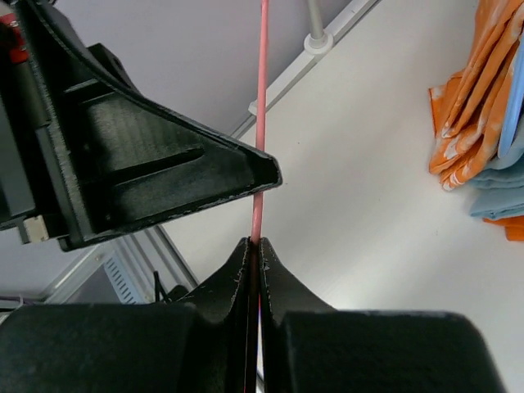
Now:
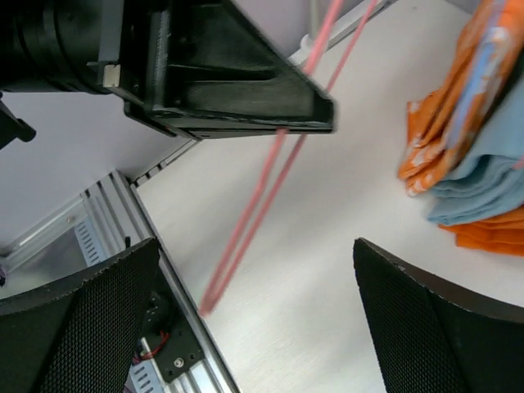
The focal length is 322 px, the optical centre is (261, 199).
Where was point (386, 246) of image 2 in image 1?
[426, 248]
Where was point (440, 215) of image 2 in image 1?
[484, 210]
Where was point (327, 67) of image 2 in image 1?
[332, 65]
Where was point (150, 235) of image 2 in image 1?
[178, 265]
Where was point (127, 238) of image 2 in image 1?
[155, 272]
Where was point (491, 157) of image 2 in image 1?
out of view
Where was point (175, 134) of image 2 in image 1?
moved
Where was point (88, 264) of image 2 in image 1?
[121, 300]
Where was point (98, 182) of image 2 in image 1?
hidden
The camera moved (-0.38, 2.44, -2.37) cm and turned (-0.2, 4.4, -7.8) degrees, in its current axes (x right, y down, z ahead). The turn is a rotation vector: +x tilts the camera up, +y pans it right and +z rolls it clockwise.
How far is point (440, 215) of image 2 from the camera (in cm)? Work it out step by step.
Same point in image 1: (484, 210)
Lens distortion: small
Without the rotation = (484, 210) rotated by (0.2, -4.4, 7.8) degrees = (446, 235)
Shift in y = 235 - 215 = 20 px
Pixels from centre = 235 - 199 = 36 px
Depth = (focal length · move down - pixels from centre · move ahead) / shift = (322 · 2.44 - 36 · (-2.37)) / 20 = (785.68 - (-85.32)) / 20 = 871 / 20 = 43.5 cm
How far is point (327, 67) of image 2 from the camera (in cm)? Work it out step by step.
Same point in image 1: (332, 65)
Lens distortion: small
Without the rotation = (332, 65) rotated by (0.2, -4.4, 7.8) degrees = (324, 75)
Shift in y = 75 - 67 = 8 px, too small to triangulate
Depth by eye ≈ 62.7 cm
